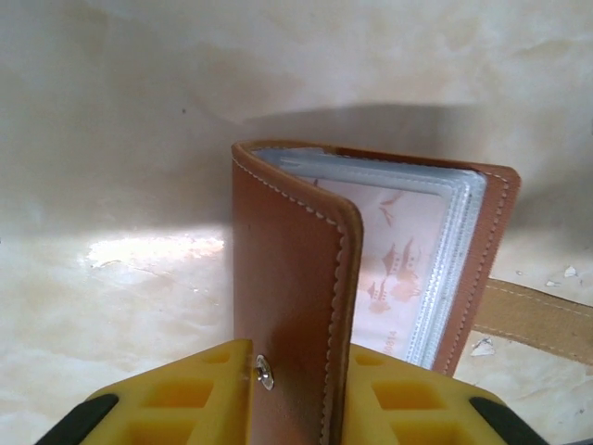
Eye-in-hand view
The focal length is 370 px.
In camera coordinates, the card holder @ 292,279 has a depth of 78mm.
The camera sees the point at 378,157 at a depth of 115mm.
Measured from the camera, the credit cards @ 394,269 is 128mm away.
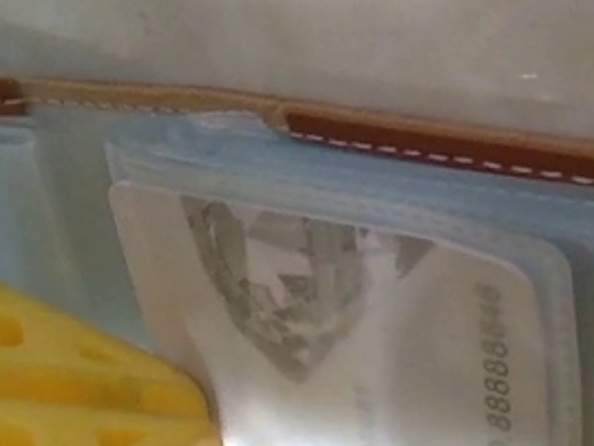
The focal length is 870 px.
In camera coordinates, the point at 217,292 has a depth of 101mm.
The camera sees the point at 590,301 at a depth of 76mm.
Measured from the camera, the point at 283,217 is 90mm away.
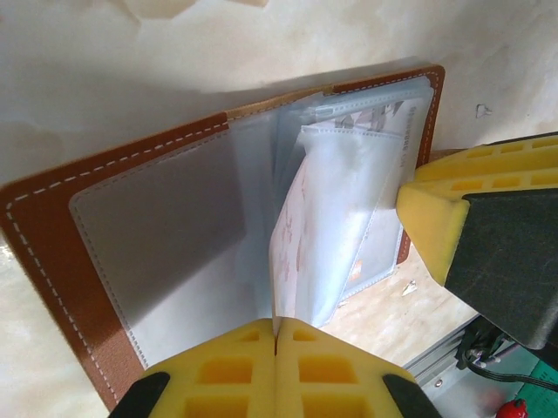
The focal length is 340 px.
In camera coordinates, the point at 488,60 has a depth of 159mm.
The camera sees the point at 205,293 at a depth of 127mm.
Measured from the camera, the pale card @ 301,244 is 126mm away.
